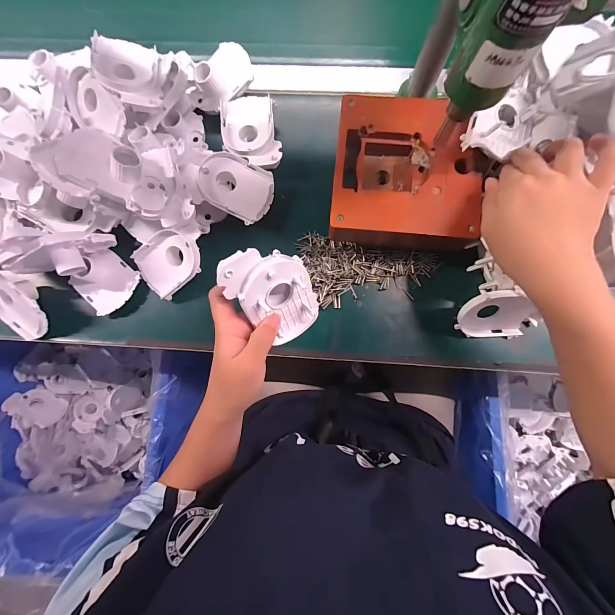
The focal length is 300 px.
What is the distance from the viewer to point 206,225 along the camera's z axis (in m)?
0.376

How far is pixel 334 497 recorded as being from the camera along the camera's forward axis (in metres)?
0.239

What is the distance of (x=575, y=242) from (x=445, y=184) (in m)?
0.129

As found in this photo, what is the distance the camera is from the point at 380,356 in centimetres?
36.6

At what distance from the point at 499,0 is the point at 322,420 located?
15.37 inches

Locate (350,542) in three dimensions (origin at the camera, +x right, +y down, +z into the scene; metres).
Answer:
(0.031, 0.167, 0.215)

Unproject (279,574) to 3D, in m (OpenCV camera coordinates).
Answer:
(-0.018, 0.174, 0.197)

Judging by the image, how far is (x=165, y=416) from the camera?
1.708 feet

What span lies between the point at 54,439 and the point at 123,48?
751 millimetres

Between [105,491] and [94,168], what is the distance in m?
0.648

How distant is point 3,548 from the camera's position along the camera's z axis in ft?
1.634

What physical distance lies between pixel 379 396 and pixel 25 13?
67.30 inches

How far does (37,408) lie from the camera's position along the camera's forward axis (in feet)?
2.114

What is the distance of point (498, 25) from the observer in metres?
0.163

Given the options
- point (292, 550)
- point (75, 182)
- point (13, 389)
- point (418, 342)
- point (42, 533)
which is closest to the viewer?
point (292, 550)

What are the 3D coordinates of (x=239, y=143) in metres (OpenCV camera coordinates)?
(-0.082, -0.200, 0.369)

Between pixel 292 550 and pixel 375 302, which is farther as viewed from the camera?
pixel 375 302

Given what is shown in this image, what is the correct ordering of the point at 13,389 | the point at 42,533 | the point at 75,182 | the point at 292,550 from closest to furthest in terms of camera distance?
1. the point at 292,550
2. the point at 75,182
3. the point at 42,533
4. the point at 13,389

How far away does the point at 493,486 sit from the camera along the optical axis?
48.8 centimetres

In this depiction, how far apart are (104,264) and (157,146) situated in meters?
0.154

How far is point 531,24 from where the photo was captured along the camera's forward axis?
0.157m

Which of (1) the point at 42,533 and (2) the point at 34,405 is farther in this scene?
(2) the point at 34,405

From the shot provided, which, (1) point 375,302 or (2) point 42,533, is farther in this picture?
(2) point 42,533
